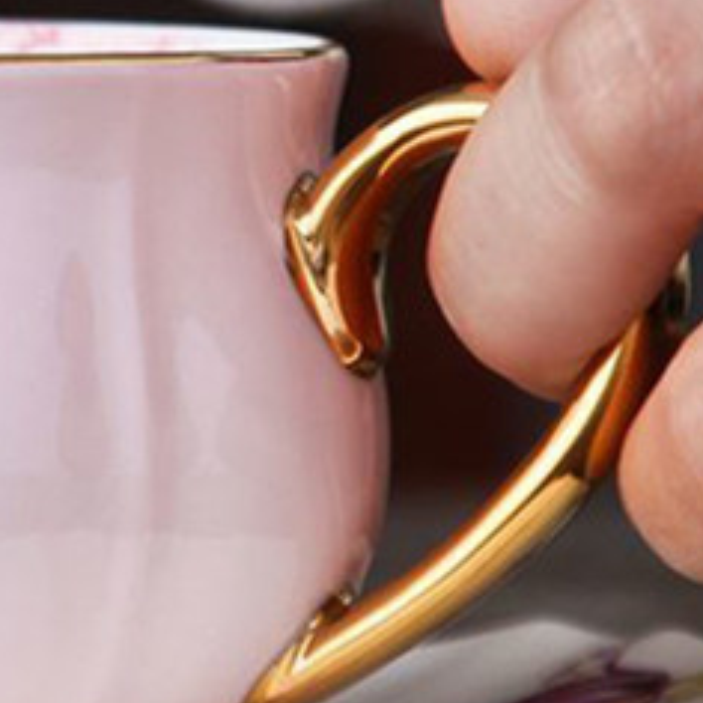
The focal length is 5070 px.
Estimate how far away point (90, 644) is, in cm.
40.8
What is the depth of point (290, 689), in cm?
42.3
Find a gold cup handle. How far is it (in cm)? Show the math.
Position in the image: (355, 338)
Opposite edges: (409, 647), (439, 93)
Size in pixels = sqrt((439 - 409)^2 + (647 - 93)^2) = 555 px
True size: about 4.6 cm
Depth = focal length * true size / size in pixels = 5070 * 4.6 / 555 = 42.0 cm
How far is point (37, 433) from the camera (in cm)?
40.2
